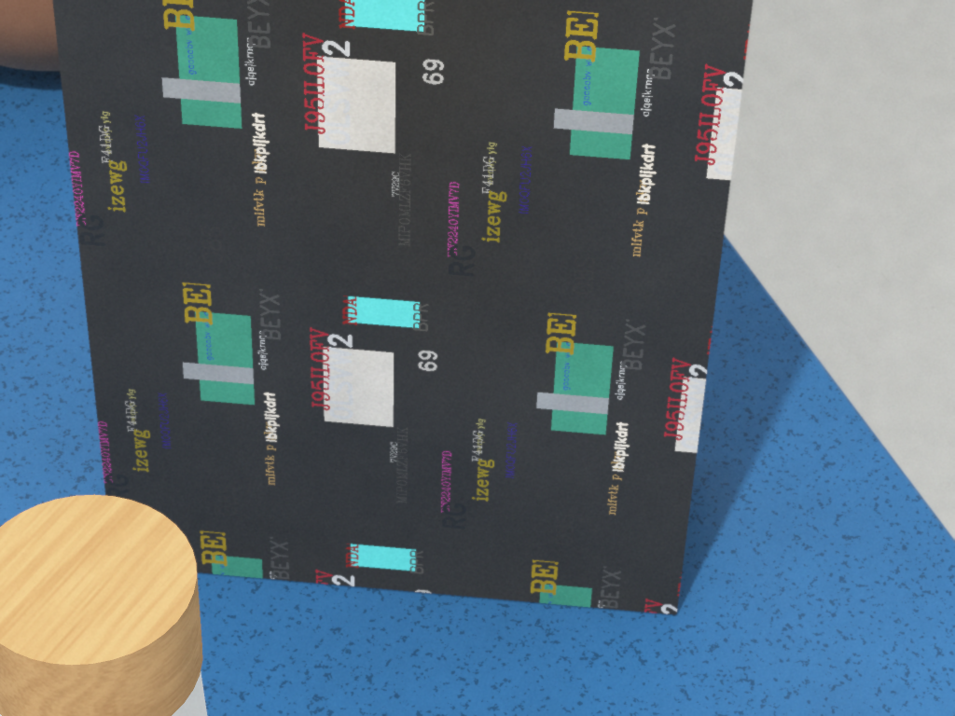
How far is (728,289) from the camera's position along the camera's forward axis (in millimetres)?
729

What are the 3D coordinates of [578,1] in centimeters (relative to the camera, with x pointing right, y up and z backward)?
(2.0, 7.2, -51.3)

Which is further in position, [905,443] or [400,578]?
[905,443]

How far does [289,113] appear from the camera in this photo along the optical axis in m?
0.540

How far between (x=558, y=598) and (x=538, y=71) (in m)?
0.164

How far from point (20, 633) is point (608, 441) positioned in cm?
28.3

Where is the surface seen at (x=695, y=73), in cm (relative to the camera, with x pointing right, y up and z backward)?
(4.5, 5.8, -52.2)

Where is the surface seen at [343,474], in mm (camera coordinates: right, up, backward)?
(-32, -28, -614)

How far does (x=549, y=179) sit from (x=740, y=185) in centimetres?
157.9

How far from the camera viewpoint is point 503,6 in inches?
20.30

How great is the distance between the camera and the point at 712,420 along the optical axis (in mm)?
690

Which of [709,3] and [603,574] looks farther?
[603,574]

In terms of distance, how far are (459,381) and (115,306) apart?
0.081 m

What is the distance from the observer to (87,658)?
328 mm

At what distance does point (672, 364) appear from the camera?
22.81 inches

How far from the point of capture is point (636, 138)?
0.536 m

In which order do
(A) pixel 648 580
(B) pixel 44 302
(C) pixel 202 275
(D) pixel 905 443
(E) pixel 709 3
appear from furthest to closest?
(D) pixel 905 443 → (B) pixel 44 302 → (A) pixel 648 580 → (C) pixel 202 275 → (E) pixel 709 3

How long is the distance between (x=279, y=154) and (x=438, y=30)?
4.9 centimetres

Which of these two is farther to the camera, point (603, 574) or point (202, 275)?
point (603, 574)

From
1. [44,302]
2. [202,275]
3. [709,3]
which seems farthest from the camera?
[44,302]

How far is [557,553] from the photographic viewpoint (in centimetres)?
62.7

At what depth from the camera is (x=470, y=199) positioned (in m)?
0.551

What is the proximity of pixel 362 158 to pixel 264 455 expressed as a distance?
9.8 cm
